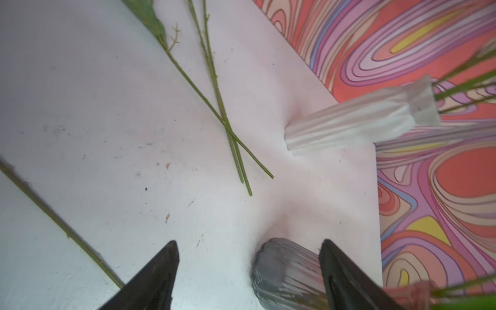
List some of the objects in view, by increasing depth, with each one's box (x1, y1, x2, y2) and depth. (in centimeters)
clear glass vase: [252, 238, 329, 310], 24.8 cm
white ribbed vase: [285, 75, 441, 156], 25.4 cm

